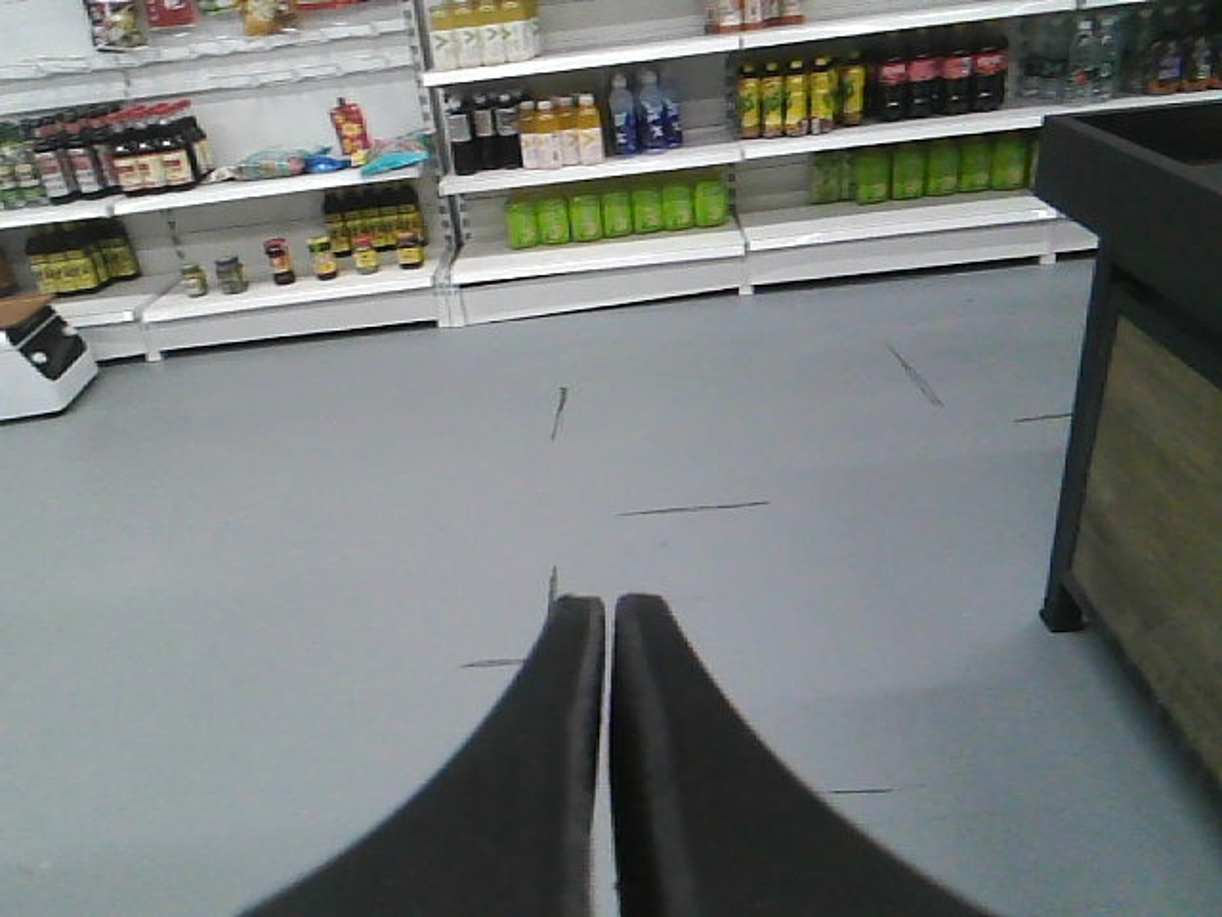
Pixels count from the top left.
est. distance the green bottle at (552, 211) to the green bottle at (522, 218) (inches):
4.0
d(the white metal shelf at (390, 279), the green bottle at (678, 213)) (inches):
36.7
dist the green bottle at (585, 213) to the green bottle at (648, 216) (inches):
8.0
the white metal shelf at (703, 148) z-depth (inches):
113.1
